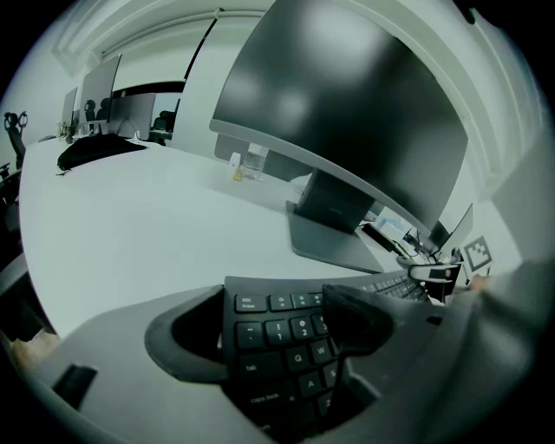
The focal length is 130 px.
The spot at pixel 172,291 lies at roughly 0.08 metres from the camera.
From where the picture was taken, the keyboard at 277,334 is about 0.07 metres away.
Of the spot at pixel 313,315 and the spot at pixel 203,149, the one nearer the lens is the spot at pixel 313,315.
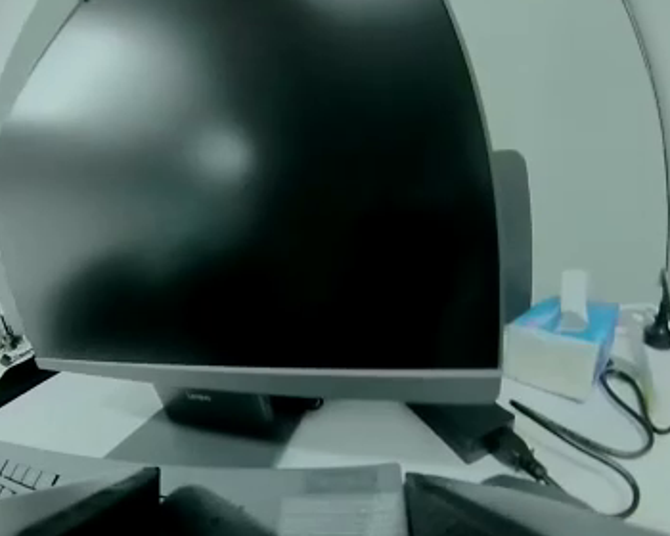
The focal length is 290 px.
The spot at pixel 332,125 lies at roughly 0.12 metres from the camera.
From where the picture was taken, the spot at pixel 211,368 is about 0.16 metres away.
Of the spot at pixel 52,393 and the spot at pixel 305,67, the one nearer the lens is the spot at pixel 305,67.
